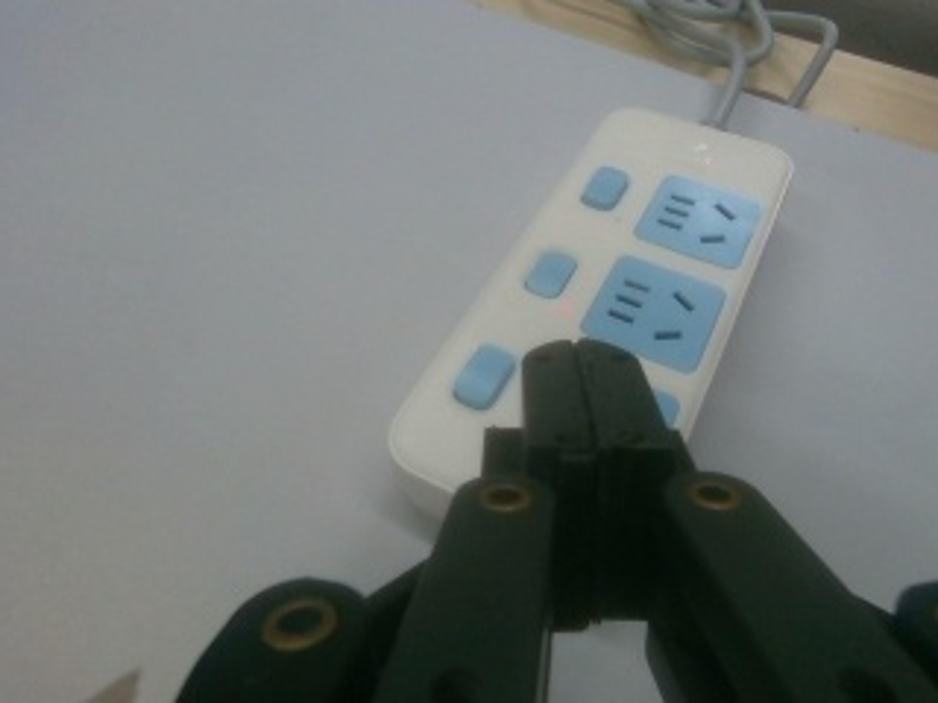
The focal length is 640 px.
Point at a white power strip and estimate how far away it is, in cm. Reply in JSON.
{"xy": [628, 268], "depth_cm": 19.6}
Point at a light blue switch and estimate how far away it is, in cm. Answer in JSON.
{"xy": [482, 379], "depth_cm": 17.2}
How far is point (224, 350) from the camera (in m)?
0.22
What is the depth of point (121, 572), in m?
0.17
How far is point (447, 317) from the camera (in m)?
0.22
